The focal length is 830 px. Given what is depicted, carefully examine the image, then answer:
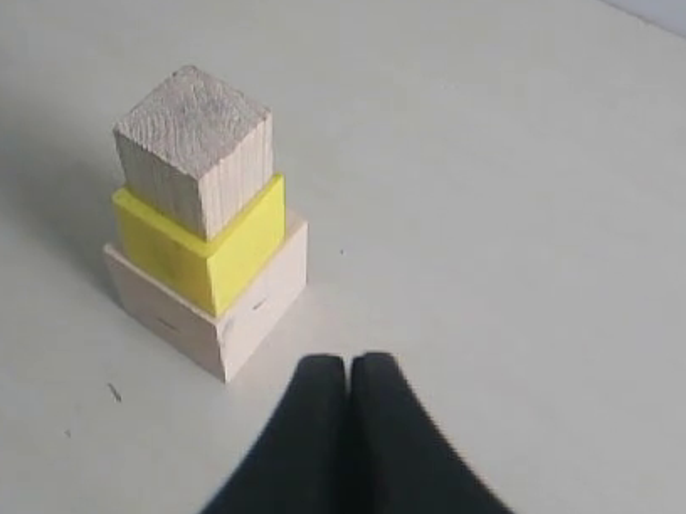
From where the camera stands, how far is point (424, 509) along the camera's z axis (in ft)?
0.261

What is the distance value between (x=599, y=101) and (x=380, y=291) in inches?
9.44

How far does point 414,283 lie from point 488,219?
74 mm

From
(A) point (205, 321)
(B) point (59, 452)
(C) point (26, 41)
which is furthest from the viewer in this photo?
(C) point (26, 41)

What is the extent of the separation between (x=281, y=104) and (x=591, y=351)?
0.277m

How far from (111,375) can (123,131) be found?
19.8 centimetres

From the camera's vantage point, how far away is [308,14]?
66.1cm

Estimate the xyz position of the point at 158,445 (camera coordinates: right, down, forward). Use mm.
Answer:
(-104, 106, 479)

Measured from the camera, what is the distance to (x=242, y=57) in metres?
0.632

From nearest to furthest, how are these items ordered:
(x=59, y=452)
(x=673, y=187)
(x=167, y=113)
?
(x=167, y=113) < (x=59, y=452) < (x=673, y=187)

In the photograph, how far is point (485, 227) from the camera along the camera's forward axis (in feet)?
1.846

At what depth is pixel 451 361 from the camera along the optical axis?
0.513m

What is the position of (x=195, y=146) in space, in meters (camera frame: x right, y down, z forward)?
(-0.062, -0.047, 0.347)

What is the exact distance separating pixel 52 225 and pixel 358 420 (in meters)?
0.492

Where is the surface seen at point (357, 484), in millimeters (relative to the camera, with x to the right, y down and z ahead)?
(2, 27, 101)

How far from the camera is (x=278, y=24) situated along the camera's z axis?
654mm

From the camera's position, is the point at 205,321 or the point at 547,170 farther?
the point at 547,170

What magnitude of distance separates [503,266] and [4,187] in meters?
0.341

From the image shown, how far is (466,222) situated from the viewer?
56.4 centimetres

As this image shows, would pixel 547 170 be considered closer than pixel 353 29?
Yes

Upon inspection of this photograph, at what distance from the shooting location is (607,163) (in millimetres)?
597

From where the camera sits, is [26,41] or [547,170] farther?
[26,41]

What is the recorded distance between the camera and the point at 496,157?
594 millimetres
